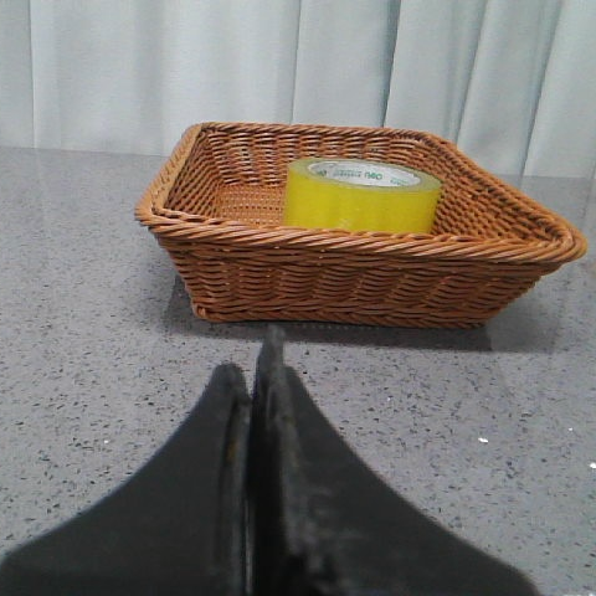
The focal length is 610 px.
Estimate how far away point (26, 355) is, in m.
0.309
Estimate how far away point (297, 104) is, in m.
0.748
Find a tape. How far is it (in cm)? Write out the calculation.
Pixel: (354, 195)
Opposite edges: (285, 190), (437, 201)
Span in pixels = √((437 − 285)² + (201 − 190)²) = 152 px
True span ≈ 10.6 cm
Distance = focal length × true span / span in pixels = 610 × 10.6 / 152 = 42.5 cm
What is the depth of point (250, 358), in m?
0.318
